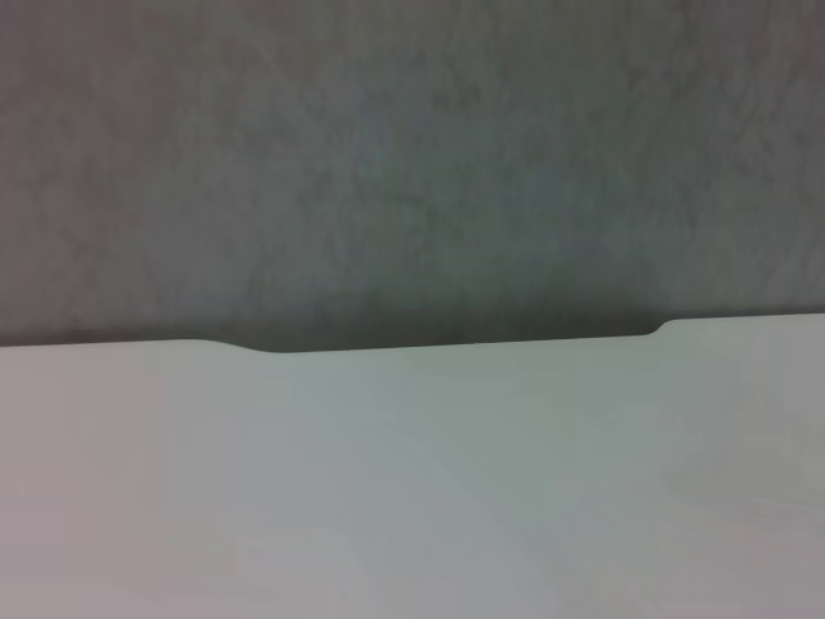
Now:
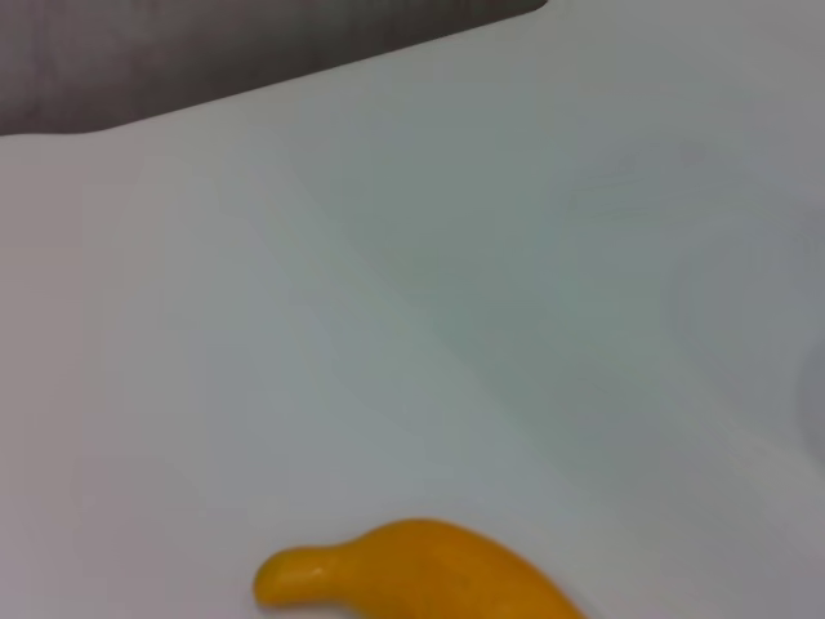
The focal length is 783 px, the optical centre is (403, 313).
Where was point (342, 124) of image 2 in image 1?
[484, 389]
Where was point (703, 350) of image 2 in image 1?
out of view
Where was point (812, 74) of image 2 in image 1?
out of view
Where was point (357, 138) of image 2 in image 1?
[498, 403]
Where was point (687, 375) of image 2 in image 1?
out of view
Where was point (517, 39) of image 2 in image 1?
[635, 353]
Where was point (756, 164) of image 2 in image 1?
out of view
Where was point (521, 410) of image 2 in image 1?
out of view
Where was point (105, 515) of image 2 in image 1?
out of view
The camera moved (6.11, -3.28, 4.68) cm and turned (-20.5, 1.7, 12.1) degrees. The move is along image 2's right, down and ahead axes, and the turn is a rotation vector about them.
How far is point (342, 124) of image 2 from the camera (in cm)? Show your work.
Match in image 1: (484, 389)
Lens distortion: small
With the camera's turn undone = (484, 389) rotated by (20.5, -1.7, -12.1) degrees = (447, 89)
Parallax in x = 447 − 342 = 105 px
Pixels from centre = 447 − 403 = 44 px
Depth = (focal length × move right − pixels from centre × move ahead) ÷ parallax = (783 × 6.11 − 44 × 4.68) ÷ 105 = (4784.13 − 205.92) ÷ 105 = 4578.21 ÷ 105 = 43.6 cm
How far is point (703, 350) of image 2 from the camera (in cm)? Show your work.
Match in image 1: out of view, so can't triangulate
Estimated depth ≈ 32.4 cm
